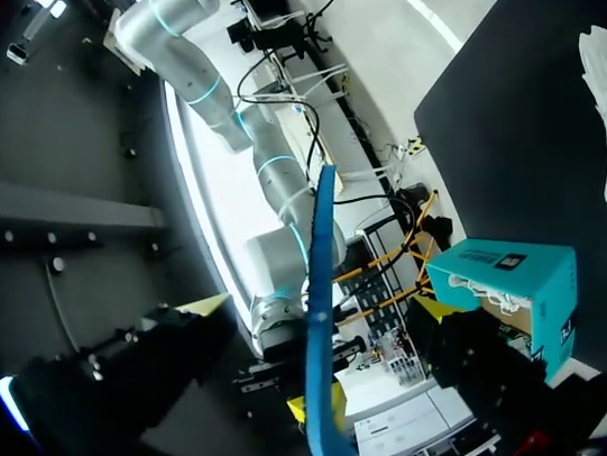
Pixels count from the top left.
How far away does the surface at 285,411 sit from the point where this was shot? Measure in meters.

The distance between the lens and the surface at 285,411 is 2.89 meters.

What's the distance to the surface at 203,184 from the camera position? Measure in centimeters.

The camera is separated from the surface at 203,184 by 315 centimeters.

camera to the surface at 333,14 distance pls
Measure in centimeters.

The depth of the surface at 333,14 is 180 centimeters.

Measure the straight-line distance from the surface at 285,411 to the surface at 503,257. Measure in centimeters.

Between the surface at 285,411 and the surface at 503,257, the distance is 387 centimeters.

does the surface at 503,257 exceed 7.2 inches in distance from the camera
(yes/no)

Yes.

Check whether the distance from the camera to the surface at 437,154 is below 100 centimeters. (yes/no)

Yes.

